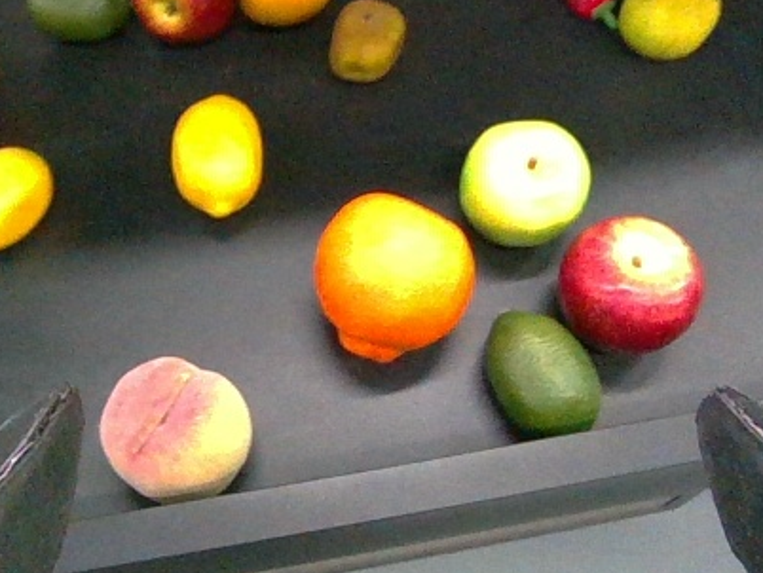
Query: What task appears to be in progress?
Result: Possibly picking up items with a gripper.
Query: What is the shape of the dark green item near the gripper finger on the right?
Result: It has an oval shape.
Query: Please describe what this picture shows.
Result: The picture shows assorted fruits and similar produce resting on dark surfaces, with two dark gripper fingers visible at the left and right edges.
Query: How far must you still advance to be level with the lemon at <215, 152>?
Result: 395 mm.
